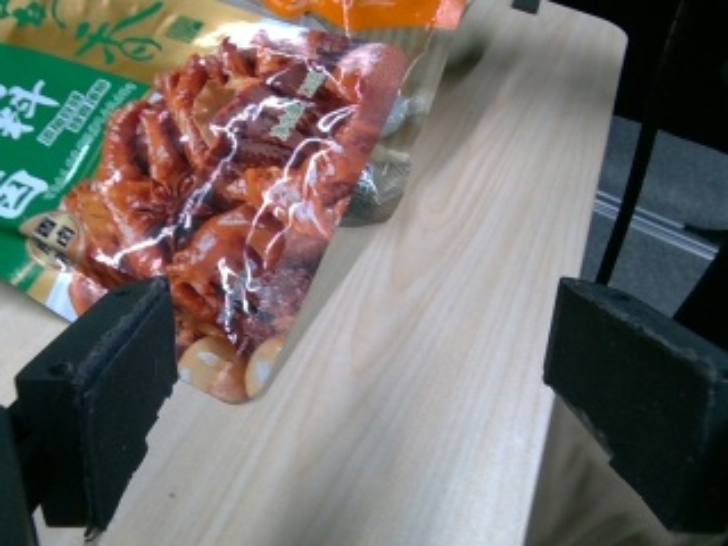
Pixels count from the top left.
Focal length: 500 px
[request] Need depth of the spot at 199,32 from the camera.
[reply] 8.5 in
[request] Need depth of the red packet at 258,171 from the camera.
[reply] 7.4 in
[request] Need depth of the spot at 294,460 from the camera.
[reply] 6.0 in
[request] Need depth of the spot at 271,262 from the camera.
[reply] 7.0 in
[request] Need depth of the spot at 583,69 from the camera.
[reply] 14.0 in
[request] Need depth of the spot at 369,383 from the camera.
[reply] 6.9 in
